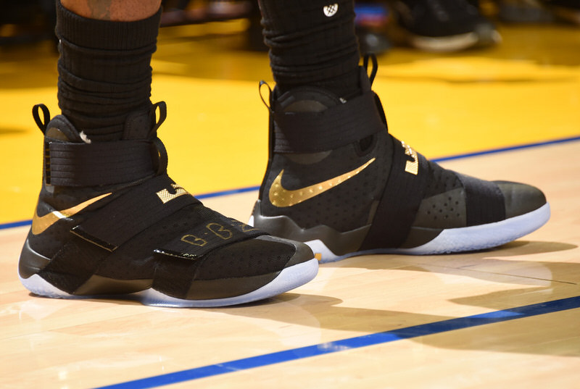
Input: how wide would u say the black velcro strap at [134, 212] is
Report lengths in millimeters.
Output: 43 mm
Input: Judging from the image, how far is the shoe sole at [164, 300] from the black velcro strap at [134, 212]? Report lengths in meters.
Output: 0.098 m
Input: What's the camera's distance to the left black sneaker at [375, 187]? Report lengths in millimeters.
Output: 1532 mm
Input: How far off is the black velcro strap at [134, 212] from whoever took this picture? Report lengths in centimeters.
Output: 138.9 cm
